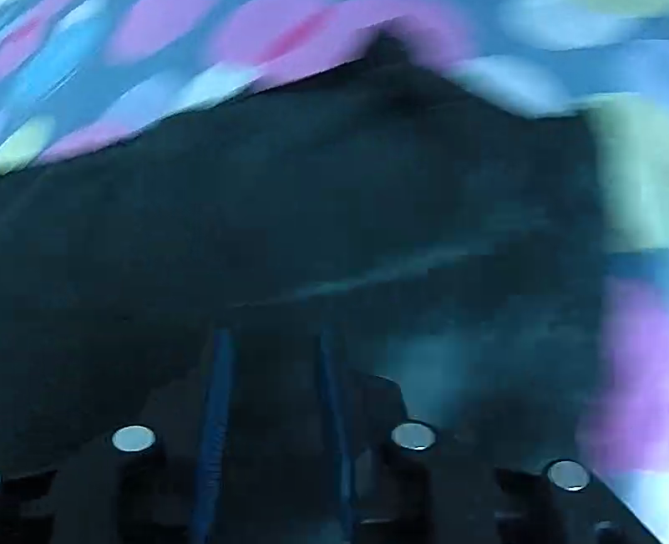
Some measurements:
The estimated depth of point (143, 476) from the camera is 3 inches.
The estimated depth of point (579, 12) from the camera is 11 inches.
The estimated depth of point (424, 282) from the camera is 9 inches.
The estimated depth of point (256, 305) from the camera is 9 inches.
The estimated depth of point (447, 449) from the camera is 3 inches.
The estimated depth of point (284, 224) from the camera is 10 inches.
